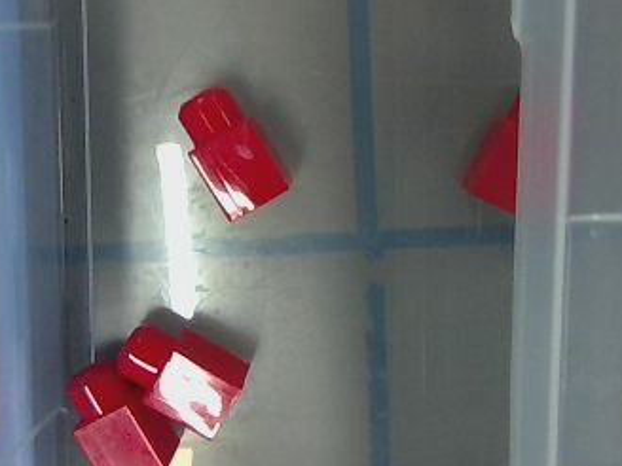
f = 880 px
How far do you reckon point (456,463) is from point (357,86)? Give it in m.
0.195

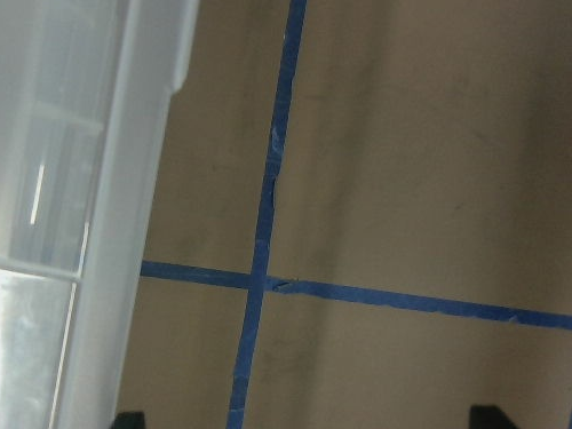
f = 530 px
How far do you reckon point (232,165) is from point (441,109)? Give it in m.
0.138

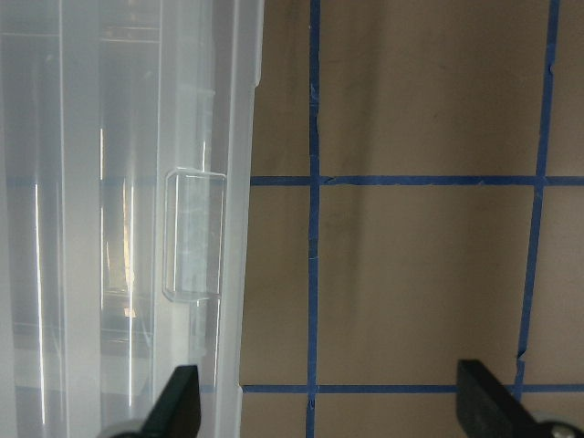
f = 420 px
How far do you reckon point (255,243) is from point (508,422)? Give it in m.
0.362

